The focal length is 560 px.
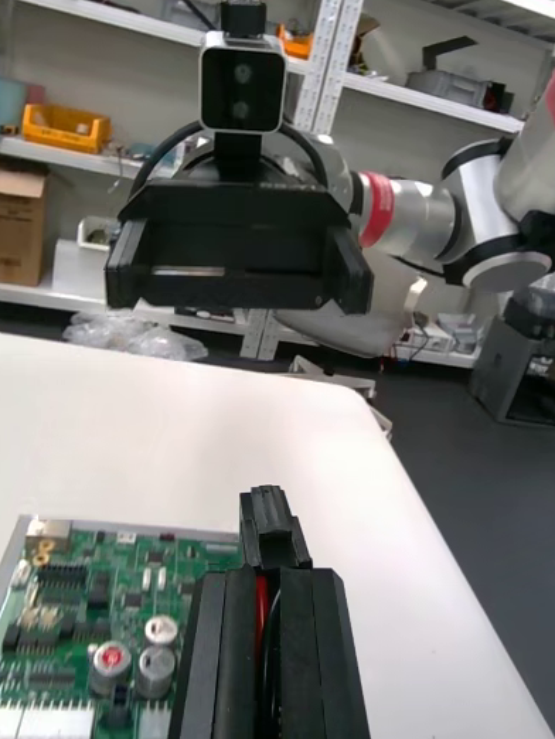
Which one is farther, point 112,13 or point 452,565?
point 112,13

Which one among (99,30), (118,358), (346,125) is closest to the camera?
(118,358)

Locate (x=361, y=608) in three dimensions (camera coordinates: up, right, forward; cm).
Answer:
(-24.7, 8.8, 58.9)

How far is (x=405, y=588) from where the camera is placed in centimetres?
63.2

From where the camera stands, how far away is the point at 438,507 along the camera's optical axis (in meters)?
2.06

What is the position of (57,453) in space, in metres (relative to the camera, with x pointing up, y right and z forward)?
(-0.104, -0.273, 0.696)

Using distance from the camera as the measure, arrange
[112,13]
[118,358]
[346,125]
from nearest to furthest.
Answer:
1. [118,358]
2. [112,13]
3. [346,125]

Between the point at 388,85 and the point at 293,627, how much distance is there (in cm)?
271.8

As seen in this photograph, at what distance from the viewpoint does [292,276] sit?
0.29 m

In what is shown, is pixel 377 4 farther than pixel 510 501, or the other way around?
pixel 377 4

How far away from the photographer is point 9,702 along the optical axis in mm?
274

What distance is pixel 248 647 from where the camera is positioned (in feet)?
0.32

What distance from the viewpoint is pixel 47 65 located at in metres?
2.55

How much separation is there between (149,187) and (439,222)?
0.30 m

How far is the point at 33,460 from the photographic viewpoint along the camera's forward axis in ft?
2.21

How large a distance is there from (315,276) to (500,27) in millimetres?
3123

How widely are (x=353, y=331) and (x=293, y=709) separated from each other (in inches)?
85.85

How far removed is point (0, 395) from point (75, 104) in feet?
7.75

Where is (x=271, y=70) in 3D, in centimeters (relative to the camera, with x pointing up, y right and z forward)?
(14.2, -0.3, 25.4)

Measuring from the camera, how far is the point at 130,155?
8.150ft

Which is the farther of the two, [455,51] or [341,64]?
[455,51]

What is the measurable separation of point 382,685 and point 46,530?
33.7 cm

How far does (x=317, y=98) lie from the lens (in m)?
2.40
